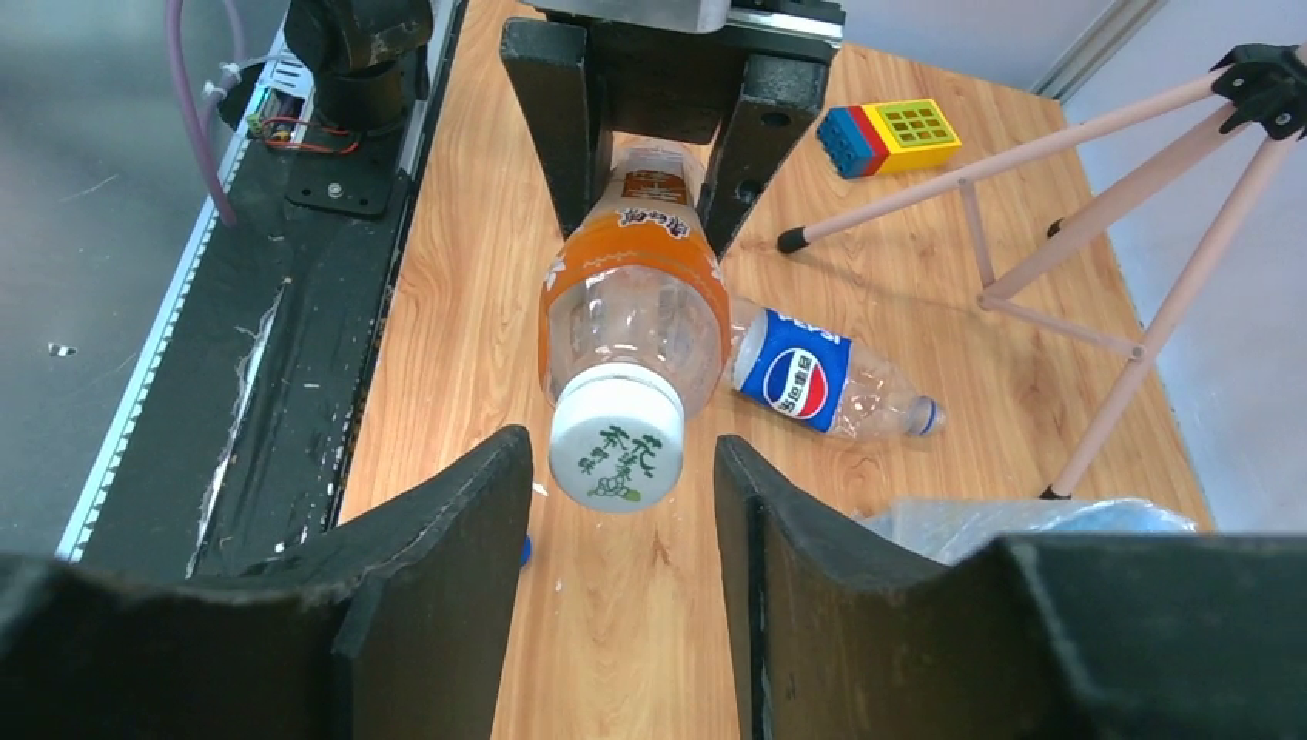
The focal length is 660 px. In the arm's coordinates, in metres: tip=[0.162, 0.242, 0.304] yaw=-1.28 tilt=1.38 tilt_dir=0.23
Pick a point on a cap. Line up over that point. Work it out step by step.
Cap: at (615, 440)
Going straight down, the gripper lands at: (620, 446)
Error right in the picture ≈ -0.003 m
Error up in the picture ≈ -0.002 m
Picture right, in the arm's axes = (cos(yaw), sin(yaw)) = (cos(-1.28), sin(-1.28)) = (0.287, -0.958)
Picture up, in the arm's axes = (-sin(yaw), cos(yaw)) = (0.958, 0.287)
Move = error right × picture right + error up × picture up = -0.003 × (0.287, -0.958) + (-0.002) × (0.958, 0.287) = (-0.003, 0.002) m
Goal = tip + move = (0.162, 0.242) + (-0.003, 0.002) = (0.159, 0.244) m
Length of the move = √((-0.003)² + 0.002²) = 0.004 m
Lined up already (within 0.02 m)? 0.004 < 0.02, so yes
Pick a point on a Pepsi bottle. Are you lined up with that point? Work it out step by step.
Pepsi bottle: at (811, 370)
Going straight down, the gripper lands at: (620, 446)
Error right in the picture ≈ 0.205 m
Error up in the picture ≈ 0.173 m
Picture right, in the arm's axes = (cos(yaw), sin(yaw)) = (cos(-1.28), sin(-1.28)) = (0.287, -0.958)
Picture up, in the arm's axes = (-sin(yaw), cos(yaw)) = (0.958, 0.287)
Move = error right × picture right + error up × picture up = 0.205 × (0.287, -0.958) + 0.173 × (0.958, 0.287) = (0.225, -0.147) m
Goal = tip + move = (0.162, 0.242) + (0.225, -0.147) = (0.387, 0.095) m
Length of the move = √(0.225² + (-0.147)²) = 0.269 m
Lined up (within 0.02 m)? 0.269 ≥ 0.02, so no
